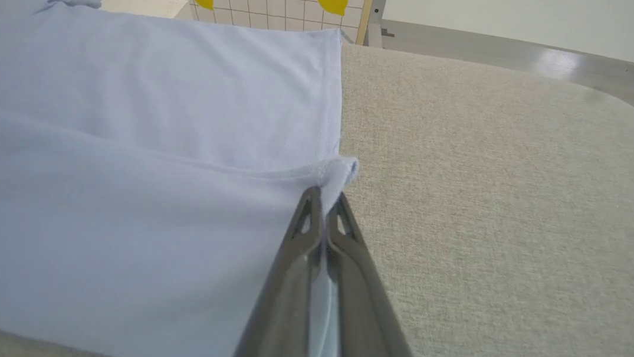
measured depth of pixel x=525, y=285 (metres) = 0.164
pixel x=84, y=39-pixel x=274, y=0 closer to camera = pixel x=84, y=39
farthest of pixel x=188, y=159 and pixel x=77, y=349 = pixel x=188, y=159
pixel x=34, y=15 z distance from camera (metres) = 0.266
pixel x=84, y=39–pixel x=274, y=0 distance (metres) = 0.584
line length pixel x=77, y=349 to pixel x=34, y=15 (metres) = 0.326
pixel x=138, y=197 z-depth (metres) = 0.158
